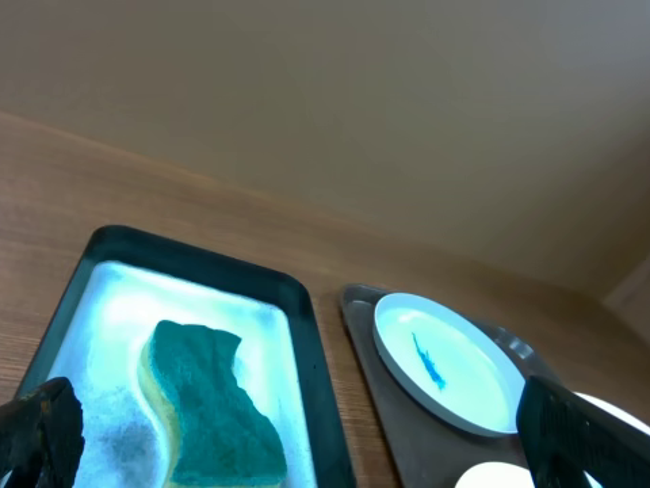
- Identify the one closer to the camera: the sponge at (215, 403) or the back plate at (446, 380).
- the sponge
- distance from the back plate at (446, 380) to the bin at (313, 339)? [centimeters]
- 16.4 centimeters
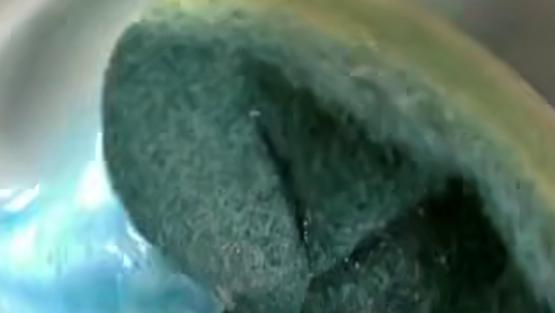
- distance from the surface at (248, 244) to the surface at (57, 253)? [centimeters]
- 3.5 centimeters
